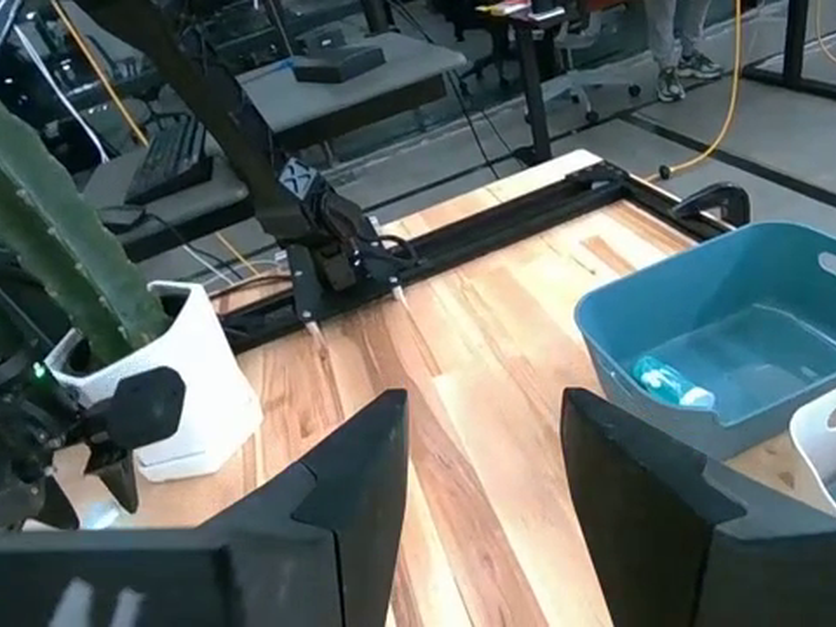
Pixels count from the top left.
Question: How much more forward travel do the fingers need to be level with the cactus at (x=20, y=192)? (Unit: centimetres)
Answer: About 31 centimeters.

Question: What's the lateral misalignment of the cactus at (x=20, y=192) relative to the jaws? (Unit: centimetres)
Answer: Left 31 centimeters.

